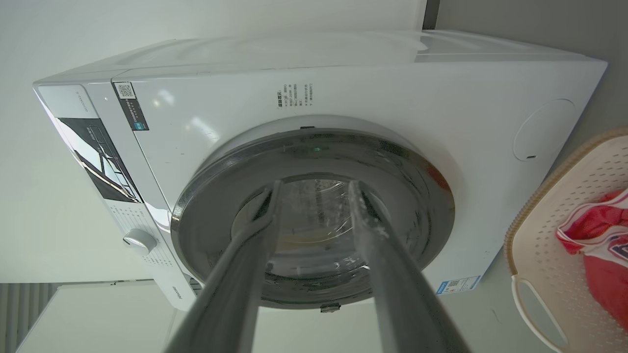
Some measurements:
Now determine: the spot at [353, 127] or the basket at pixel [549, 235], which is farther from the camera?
the basket at pixel [549, 235]

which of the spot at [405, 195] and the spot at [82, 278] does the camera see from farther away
the spot at [82, 278]

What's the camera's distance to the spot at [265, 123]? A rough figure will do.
34 cm

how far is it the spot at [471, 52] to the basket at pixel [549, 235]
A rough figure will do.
34 cm

